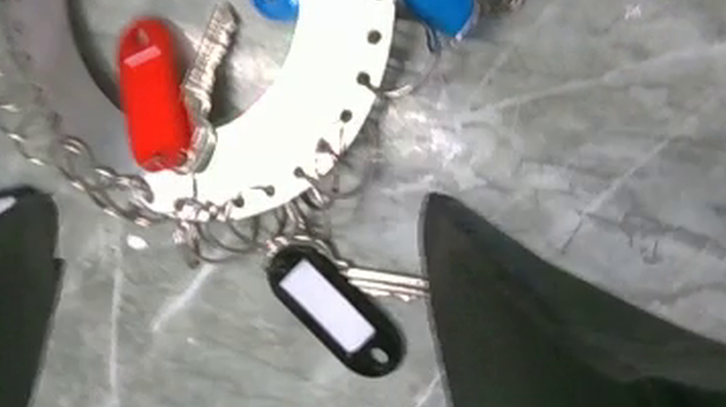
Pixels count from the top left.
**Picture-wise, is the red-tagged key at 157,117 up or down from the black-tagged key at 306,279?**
up

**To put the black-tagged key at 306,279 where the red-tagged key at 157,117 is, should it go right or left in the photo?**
left

